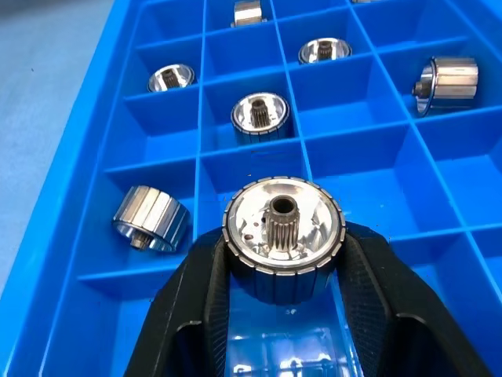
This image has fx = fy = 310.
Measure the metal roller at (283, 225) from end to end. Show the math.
True size ~ 4.1 cm
Endpoints: (258, 299), (300, 179)
Size in the image = sqrt((300 - 258)**2 + (299 - 179)**2) = 127 px
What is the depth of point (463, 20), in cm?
16.8
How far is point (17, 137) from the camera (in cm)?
24.7
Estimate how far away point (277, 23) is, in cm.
20.1
